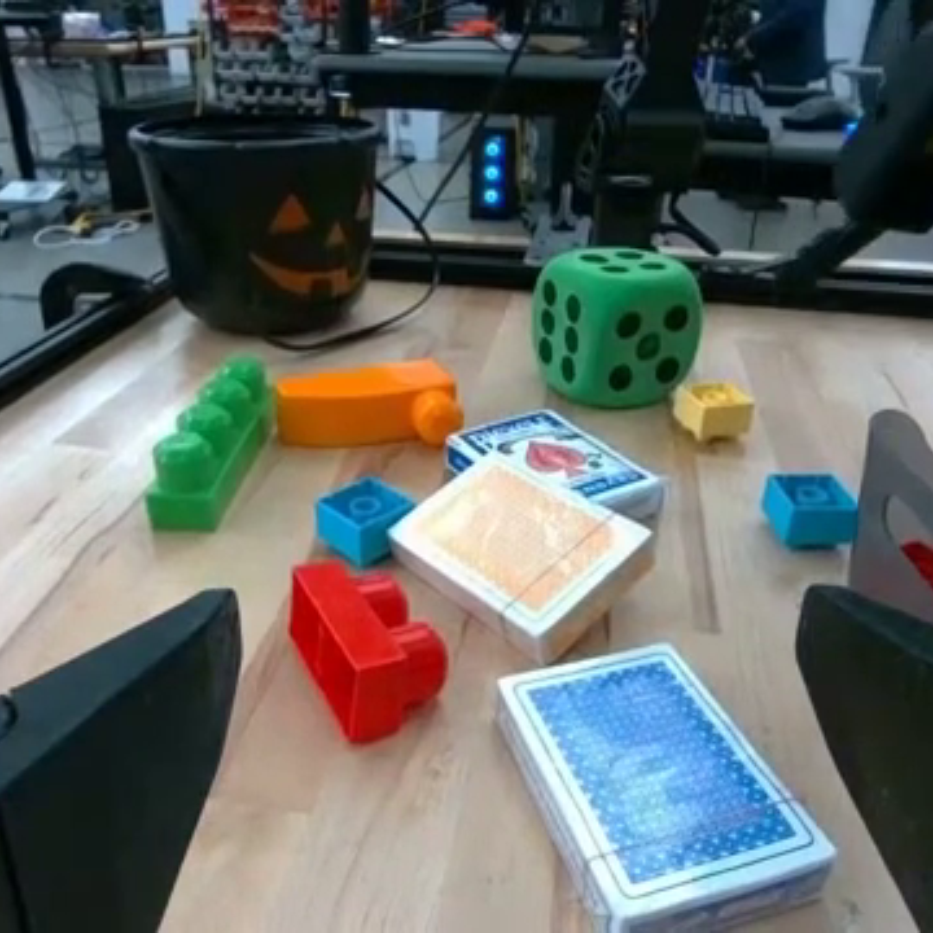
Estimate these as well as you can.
In the picture from the camera on the wrist, what's the up/down difference between the red block located at 369,651 and the gripper's direction line (inches)? Format: JSON Count up as positive.
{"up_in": -3.8}
Is the yellow block located at 716,408 positioned less than 6.3 inches from the arm's fingertips? Format: JSON
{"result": false}
Looking at the image, does the orange block located at 369,400 sit to the right of the end effector? Format: JSON
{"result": false}
Seen from my wrist camera, is the toys located at 519,623 above or below my line, and how far (inches)? Format: JSON Count up as positive.
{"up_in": -4.1}
What is the current distance between the fingertips and the green die located at 623,322 (inches)? Format: JSON
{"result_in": 15.8}
Give me the fingertip distance to the green block located at 206,449. (Unit: inches) Format: JSON
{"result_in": 12.2}
